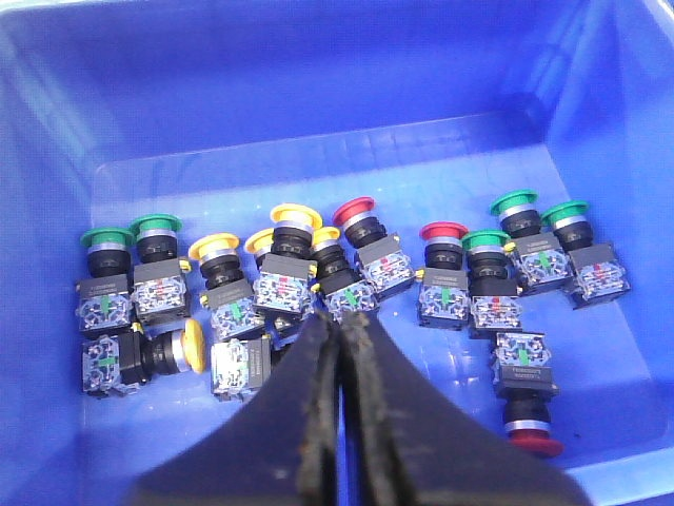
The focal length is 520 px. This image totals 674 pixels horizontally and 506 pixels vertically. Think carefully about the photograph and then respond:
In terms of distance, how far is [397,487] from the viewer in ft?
0.192

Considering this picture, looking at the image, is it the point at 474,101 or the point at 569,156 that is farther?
the point at 474,101

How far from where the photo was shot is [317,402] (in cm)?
7.6

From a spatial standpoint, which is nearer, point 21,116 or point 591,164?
point 21,116

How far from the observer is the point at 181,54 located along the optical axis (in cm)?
36.1

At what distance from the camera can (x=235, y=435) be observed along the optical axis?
0.065 metres

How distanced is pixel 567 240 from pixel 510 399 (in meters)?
0.128

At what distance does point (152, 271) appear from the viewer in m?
0.371

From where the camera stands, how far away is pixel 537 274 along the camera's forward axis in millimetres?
379

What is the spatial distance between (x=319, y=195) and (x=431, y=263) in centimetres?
11.4

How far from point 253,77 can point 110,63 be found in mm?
99

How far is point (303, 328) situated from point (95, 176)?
0.391 meters

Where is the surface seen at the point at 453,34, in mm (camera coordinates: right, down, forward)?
(87, -147, 392)

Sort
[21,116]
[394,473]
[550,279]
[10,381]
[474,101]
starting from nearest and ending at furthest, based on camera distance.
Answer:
[394,473], [10,381], [21,116], [550,279], [474,101]

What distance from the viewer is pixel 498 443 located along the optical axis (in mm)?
63

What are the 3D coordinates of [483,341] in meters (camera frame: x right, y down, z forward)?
(0.108, 0.082, 0.384)

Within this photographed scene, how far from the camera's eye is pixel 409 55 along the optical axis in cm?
40.2

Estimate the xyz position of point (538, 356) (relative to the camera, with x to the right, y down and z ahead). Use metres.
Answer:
(0.135, 0.086, 0.350)

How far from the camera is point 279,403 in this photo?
7.5 cm

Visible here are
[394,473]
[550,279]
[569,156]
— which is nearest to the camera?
[394,473]

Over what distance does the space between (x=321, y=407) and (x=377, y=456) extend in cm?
1.2

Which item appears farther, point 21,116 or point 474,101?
point 474,101

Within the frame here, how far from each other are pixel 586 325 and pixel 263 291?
0.241m
